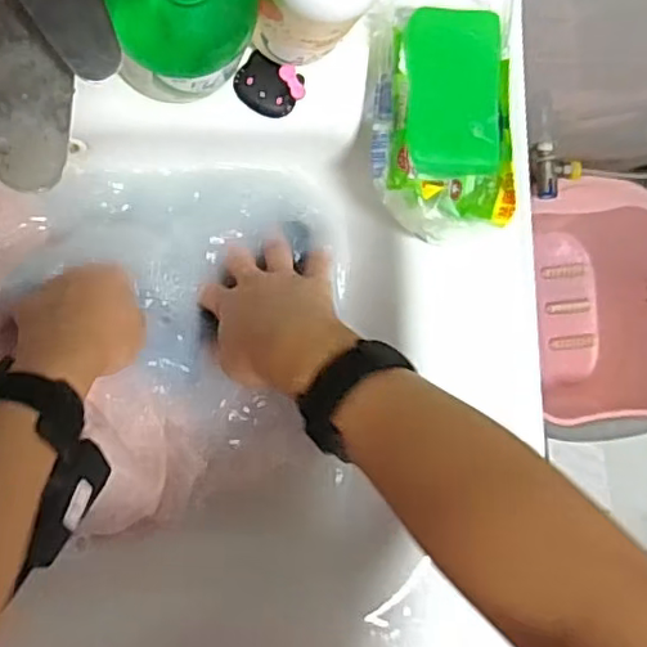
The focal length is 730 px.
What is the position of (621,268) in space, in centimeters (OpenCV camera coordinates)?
(49.9, -10.2, 132.8)

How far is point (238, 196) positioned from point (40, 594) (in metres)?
0.286

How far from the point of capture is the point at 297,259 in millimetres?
515

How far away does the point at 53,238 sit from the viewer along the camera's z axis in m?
0.478

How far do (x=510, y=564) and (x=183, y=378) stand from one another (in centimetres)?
26.9

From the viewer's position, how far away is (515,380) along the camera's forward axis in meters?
0.499

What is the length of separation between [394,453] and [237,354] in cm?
13.7

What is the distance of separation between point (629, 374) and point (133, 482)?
1078 mm

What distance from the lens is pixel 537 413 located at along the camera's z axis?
497 mm

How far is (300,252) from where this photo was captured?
1.704 ft

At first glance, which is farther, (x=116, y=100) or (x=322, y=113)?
(x=322, y=113)

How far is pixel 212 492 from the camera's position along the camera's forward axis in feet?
1.659

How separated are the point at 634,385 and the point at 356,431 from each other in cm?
109.3

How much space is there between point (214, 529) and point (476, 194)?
0.918 ft

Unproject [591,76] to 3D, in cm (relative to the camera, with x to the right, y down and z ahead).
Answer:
(50.4, -48.0, 144.8)

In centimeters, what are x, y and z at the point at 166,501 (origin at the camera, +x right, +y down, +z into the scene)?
(-10.8, 11.8, 49.5)

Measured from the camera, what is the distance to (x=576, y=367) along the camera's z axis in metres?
1.426

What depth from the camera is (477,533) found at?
31.4cm

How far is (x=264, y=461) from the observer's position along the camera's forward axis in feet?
1.695
